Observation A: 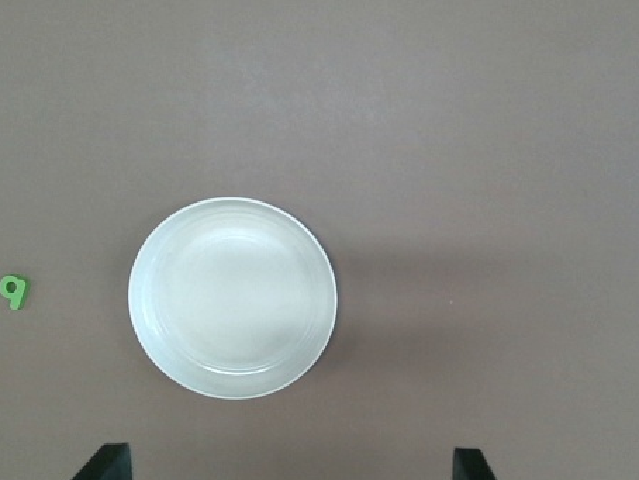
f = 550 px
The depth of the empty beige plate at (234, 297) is 21.3 in.
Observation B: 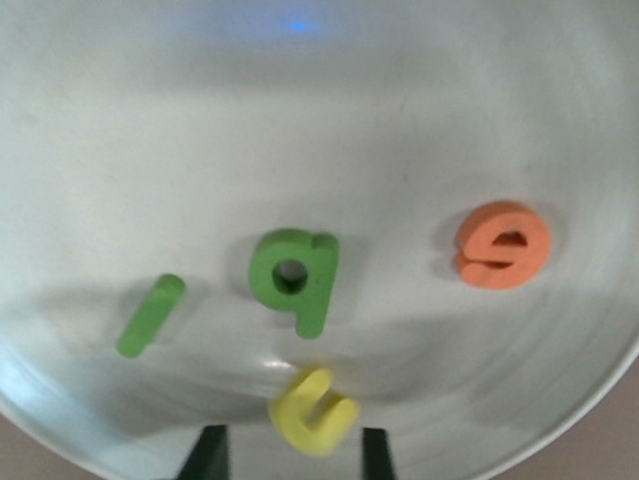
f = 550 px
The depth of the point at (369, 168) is 5.8 in.
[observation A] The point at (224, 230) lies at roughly 21.0 in from the camera.
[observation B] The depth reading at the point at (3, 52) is 4.9 in.
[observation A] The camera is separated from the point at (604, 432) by 22.0 in.
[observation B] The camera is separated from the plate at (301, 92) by 5.4 in.
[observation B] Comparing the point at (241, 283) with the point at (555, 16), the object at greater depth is the point at (241, 283).
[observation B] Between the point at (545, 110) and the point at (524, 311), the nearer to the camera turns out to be the point at (545, 110).
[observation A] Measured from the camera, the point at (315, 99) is 20.5 in away.
